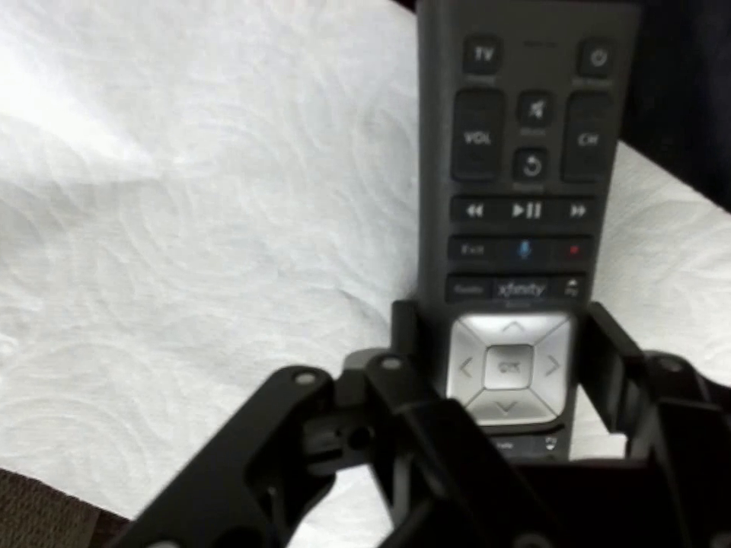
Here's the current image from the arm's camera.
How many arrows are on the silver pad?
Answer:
Four arrows.
distance camera the remote control @ x=524, y=174
Answer:
5.5 inches
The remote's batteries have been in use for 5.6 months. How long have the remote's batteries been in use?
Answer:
The remote's batteries have been in use for 5.6 months.
Give me the range from the camera to the surface at x=219, y=403.
Answer:
6.8 inches
Compute the depth of the surface at x=285, y=118 in camera coordinates.
Answer:
6.0 inches
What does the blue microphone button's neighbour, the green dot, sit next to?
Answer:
The dot is red, not green.
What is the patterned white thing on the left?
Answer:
A textured paper sheet, like paper towel.
